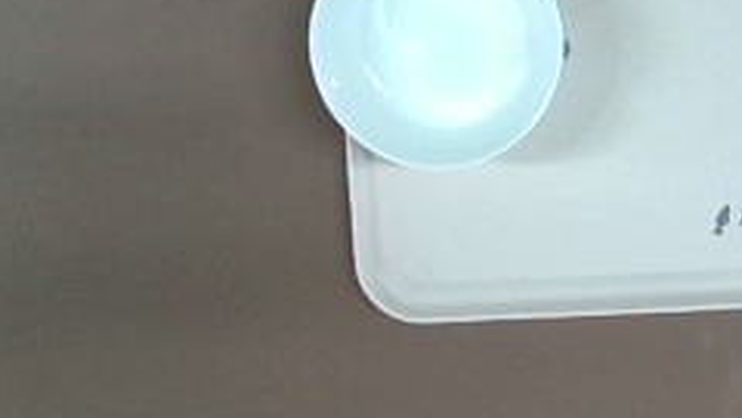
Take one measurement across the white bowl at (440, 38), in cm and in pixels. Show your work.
Real size ~ 12.1 cm
Opposite edges: (310, 43), (564, 43)
Size in the image = 564 - 310 = 254 px
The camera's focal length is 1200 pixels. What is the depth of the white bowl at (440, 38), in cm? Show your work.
Depth = focal length * real size / size in the image = 1200 * 12.1 / 254 = 57.2 cm
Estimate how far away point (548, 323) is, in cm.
63.9
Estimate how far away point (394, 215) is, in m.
0.628
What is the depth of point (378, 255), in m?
0.631
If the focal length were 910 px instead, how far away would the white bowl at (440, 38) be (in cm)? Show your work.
Depth = focal length * real size / size in the image = 910 * 12.1 / 254 = 43.4 cm
